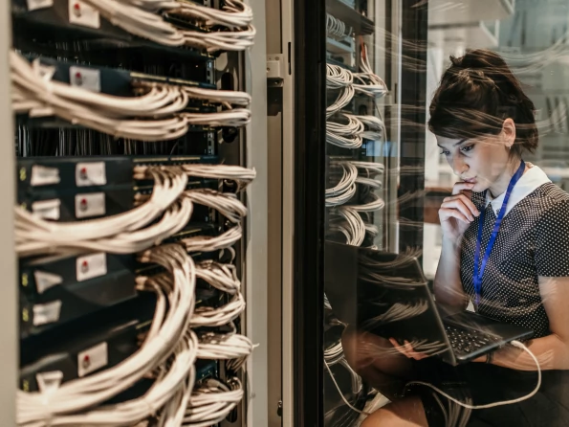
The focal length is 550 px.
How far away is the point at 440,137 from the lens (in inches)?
51.2

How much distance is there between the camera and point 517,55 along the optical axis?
1191mm

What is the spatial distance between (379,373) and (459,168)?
0.57 m

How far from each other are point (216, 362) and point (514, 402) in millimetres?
697

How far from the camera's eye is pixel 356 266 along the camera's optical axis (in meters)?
1.42

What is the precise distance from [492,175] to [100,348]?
2.96ft

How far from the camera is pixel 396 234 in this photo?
55.8 inches

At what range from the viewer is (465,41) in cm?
125

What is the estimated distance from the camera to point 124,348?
0.87m

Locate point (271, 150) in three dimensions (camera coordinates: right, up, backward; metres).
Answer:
(-0.03, 0.14, -1.26)

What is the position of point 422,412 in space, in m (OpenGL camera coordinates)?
(0.34, -0.49, -1.37)

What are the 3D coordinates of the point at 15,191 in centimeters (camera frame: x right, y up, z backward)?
(-32, 3, -67)

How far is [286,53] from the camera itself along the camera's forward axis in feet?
4.00

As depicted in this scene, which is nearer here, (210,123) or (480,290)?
(210,123)

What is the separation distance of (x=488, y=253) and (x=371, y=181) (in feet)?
1.22

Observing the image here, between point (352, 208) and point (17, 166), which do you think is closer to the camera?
point (17, 166)

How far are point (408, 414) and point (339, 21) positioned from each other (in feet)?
3.30

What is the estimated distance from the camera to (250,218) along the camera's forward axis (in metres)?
1.15

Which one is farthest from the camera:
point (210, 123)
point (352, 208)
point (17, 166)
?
point (352, 208)

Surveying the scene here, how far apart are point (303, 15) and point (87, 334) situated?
0.81m

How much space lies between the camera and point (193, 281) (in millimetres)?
862

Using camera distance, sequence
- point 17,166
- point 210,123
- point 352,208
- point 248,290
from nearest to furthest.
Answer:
point 17,166 < point 210,123 < point 248,290 < point 352,208

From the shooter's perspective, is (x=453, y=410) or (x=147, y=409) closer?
(x=147, y=409)
